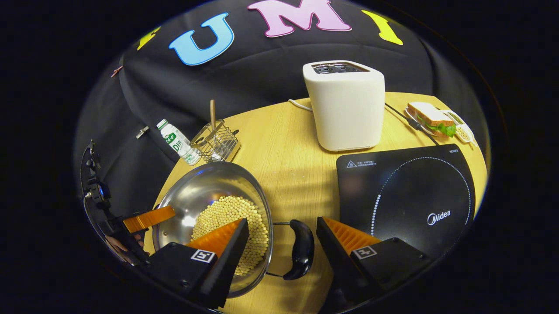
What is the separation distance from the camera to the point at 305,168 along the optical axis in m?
0.261

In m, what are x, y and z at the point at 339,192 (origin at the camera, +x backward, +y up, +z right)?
(-0.154, -0.043, 0.072)

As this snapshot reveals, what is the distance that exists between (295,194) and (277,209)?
0.137 feet

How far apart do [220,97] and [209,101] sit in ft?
0.224

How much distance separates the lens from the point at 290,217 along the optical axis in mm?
202

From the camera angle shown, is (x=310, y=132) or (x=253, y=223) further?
(x=310, y=132)

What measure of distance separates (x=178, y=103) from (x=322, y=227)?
856 mm

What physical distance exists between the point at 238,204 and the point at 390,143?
32.9 centimetres

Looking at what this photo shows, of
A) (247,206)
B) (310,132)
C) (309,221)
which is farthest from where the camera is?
(310,132)

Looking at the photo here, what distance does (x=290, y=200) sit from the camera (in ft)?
0.734

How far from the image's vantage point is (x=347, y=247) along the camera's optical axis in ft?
0.247

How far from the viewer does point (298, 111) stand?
1.367 feet

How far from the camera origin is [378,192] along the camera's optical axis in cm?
13.2

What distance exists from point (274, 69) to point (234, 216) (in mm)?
621

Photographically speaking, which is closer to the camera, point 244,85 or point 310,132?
point 310,132

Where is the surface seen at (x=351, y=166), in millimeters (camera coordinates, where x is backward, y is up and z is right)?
(-172, -9, 97)

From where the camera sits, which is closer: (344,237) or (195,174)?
(344,237)

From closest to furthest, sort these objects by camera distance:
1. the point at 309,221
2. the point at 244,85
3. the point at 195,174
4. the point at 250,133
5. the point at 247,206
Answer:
the point at 309,221, the point at 247,206, the point at 195,174, the point at 250,133, the point at 244,85

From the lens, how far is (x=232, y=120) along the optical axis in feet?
1.849

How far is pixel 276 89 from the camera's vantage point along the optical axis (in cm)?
57.1

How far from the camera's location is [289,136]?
34.5 centimetres

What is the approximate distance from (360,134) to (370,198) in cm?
13.0

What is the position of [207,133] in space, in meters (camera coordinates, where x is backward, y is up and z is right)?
(-0.346, 0.084, -0.201)
